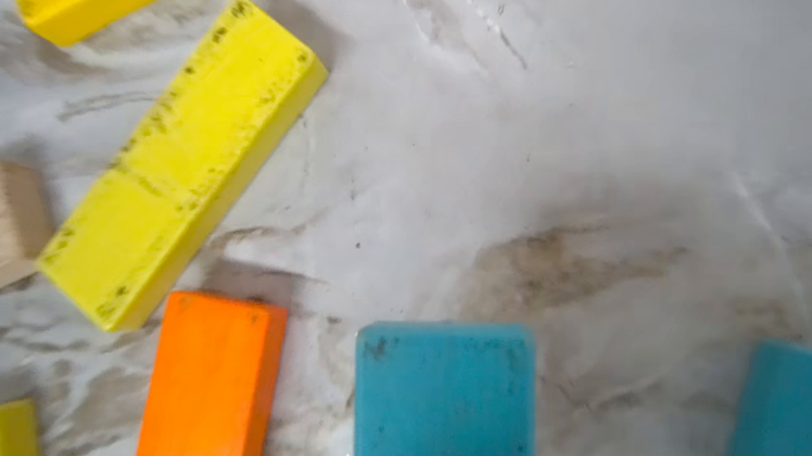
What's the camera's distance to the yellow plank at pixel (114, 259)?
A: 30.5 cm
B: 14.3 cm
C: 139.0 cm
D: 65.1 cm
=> B: 14.3 cm
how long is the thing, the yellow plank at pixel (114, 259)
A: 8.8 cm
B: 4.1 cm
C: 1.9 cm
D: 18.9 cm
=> A: 8.8 cm
